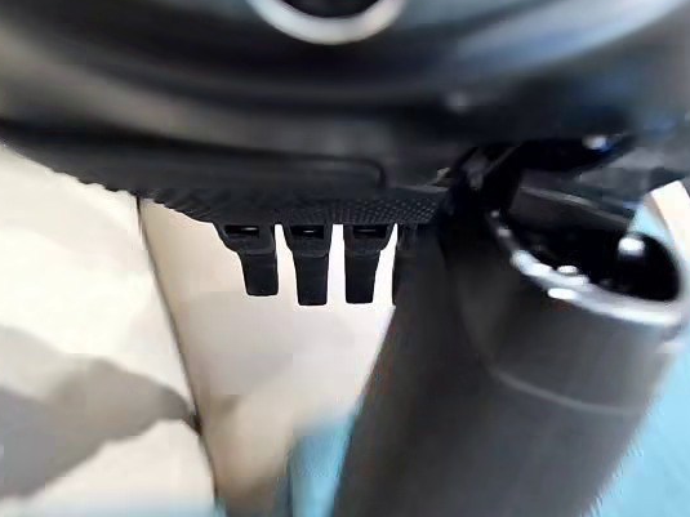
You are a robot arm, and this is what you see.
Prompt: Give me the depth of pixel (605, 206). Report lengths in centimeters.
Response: 6.9

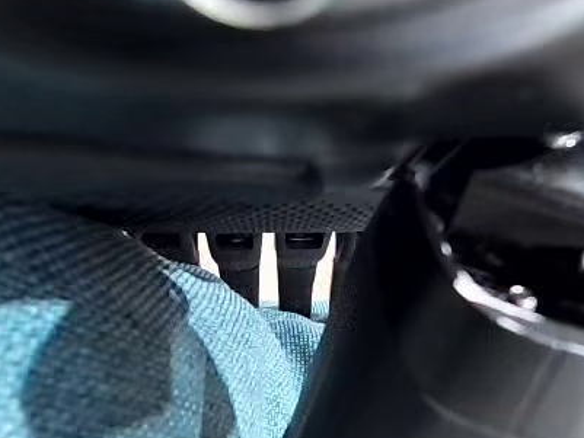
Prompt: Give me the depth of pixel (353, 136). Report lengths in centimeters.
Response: 6.3

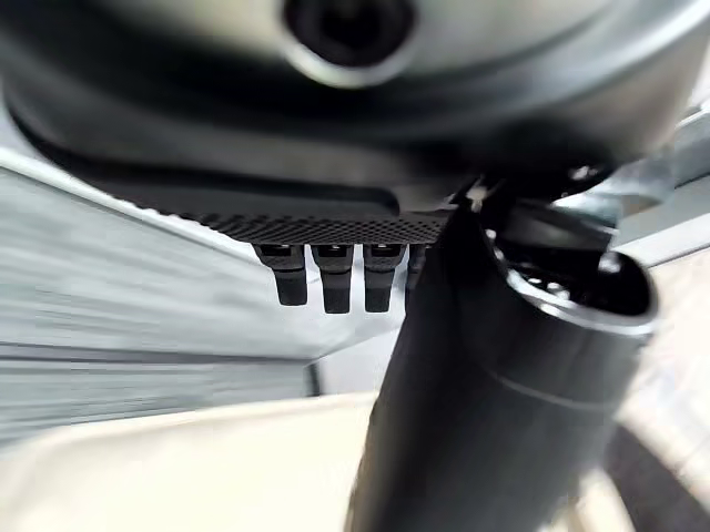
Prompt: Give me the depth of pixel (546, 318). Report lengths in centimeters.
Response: 6.0

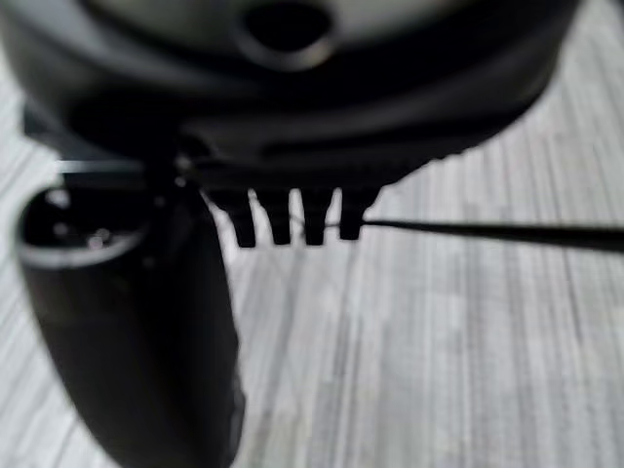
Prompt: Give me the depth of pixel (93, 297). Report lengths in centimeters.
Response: 6.7

